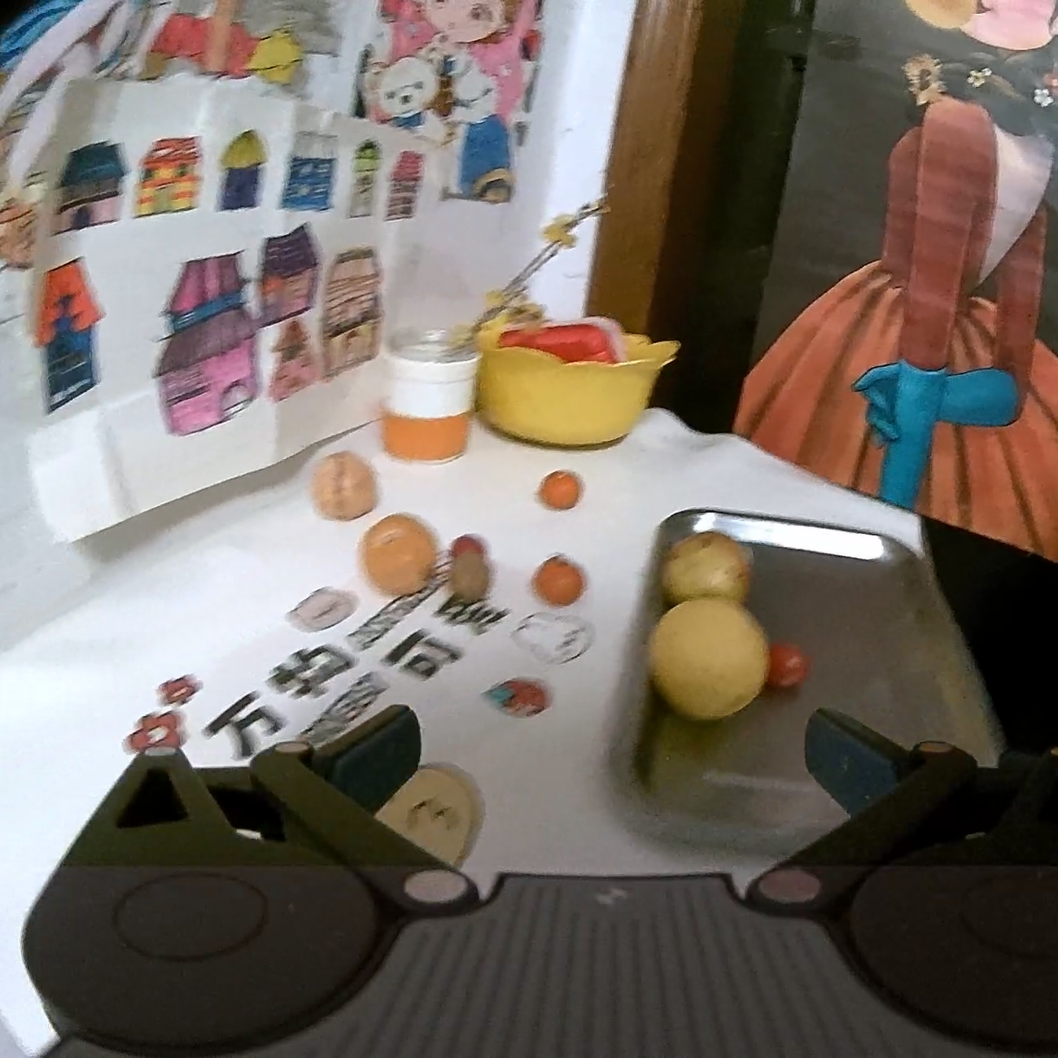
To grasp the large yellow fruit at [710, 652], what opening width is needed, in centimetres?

Roughly 5.5 cm

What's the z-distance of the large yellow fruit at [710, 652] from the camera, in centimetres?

Roughly 26.8 cm

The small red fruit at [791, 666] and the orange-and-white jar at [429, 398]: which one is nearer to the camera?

The small red fruit

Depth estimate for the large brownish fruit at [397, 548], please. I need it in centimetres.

Roughly 31.8 cm

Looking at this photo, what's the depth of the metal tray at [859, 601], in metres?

Roughly 0.396 m

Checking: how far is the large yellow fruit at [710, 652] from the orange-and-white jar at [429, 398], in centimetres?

Roughly 32.4 cm

